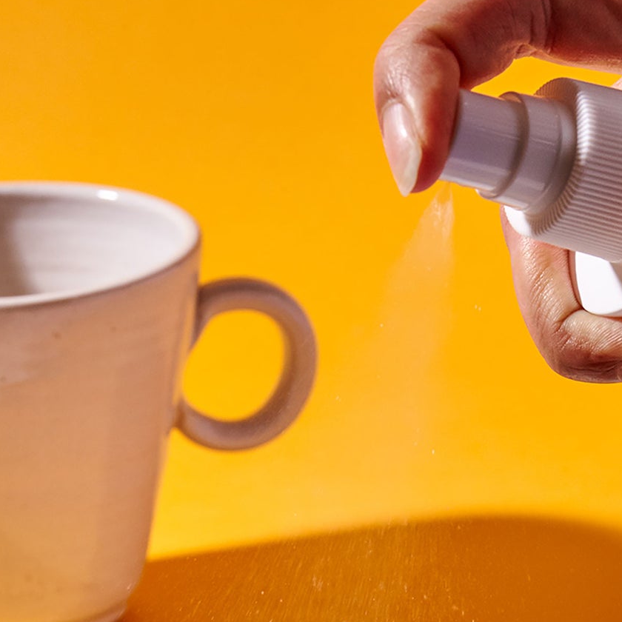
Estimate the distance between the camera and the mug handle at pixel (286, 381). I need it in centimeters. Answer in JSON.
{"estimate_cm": 42.8}

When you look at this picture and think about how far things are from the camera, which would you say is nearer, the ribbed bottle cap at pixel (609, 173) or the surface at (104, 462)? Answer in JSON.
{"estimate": "ribbed bottle cap at pixel (609, 173)"}

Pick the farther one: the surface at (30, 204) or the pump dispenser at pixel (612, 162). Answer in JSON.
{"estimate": "surface at (30, 204)"}

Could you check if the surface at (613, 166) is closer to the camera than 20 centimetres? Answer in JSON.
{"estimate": false}

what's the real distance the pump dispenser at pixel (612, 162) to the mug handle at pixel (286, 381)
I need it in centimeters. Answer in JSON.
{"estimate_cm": 14.4}

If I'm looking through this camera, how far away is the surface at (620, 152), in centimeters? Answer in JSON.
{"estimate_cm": 30.2}

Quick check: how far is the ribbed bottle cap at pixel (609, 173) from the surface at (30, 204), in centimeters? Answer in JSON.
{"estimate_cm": 18.5}

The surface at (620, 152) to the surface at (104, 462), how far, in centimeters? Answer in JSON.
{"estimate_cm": 14.9}

